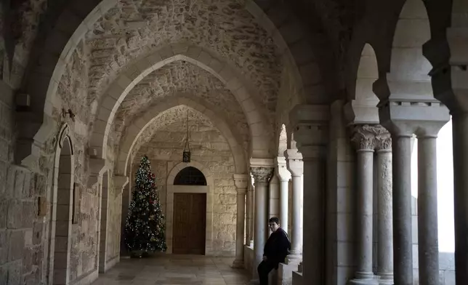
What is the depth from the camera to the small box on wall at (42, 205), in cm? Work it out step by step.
Opposite edges: (42, 196), (42, 216)
Physical span across the line of sight ≈ 19.9 cm
Span in the image = 216 - 196 = 20 px
Focal length ≈ 560 px
Distance from the camera = focal length × physical span / span in the image = 560 × 19.9 / 20 = 557.2 cm
